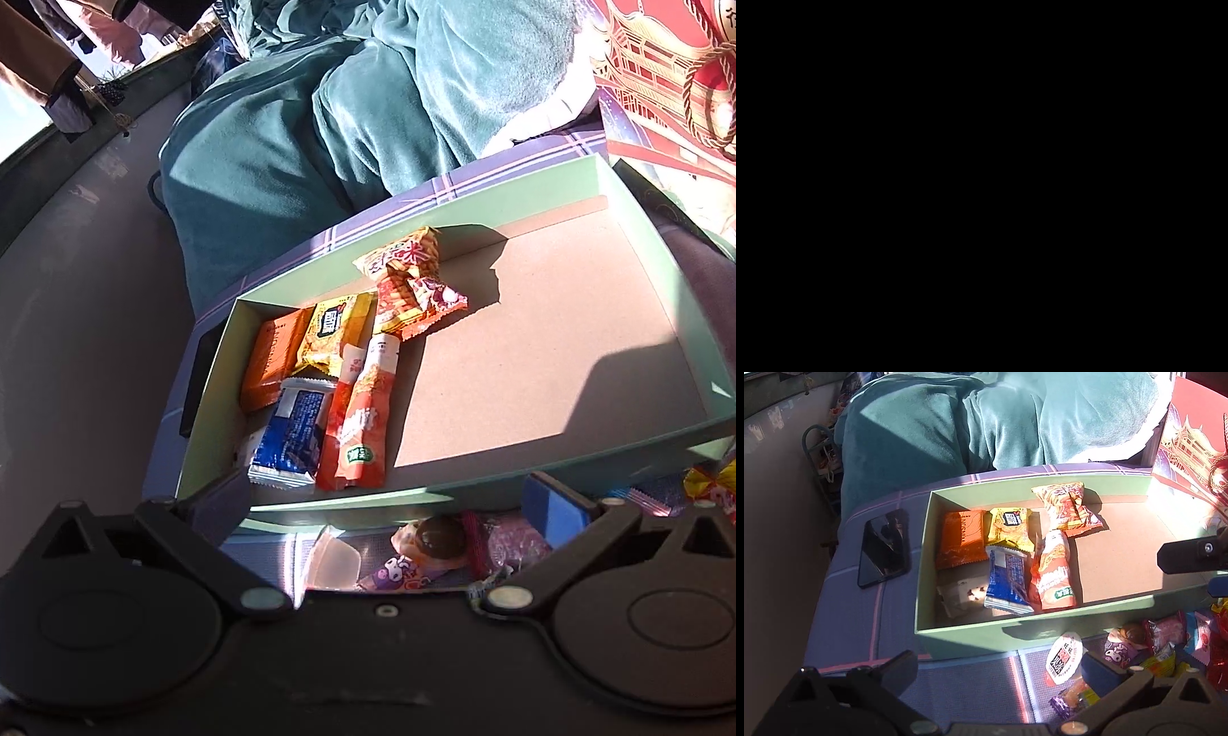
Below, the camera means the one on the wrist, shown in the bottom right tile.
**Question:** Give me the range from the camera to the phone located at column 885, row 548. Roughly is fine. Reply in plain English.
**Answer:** Its depth is about 356 millimetres.

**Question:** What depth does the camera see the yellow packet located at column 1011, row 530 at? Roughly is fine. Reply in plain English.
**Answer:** 332 millimetres.

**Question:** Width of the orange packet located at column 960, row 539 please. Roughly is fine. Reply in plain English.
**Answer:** Just about 60 millimetres.

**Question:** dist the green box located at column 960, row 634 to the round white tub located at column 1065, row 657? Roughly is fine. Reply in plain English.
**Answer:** ~94 millimetres

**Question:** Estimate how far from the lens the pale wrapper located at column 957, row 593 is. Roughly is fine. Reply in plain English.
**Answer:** Roughly 276 millimetres.

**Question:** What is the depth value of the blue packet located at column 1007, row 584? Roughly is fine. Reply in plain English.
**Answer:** Maybe 267 millimetres.

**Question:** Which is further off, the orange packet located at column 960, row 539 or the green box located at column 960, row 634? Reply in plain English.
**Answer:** I think the orange packet.

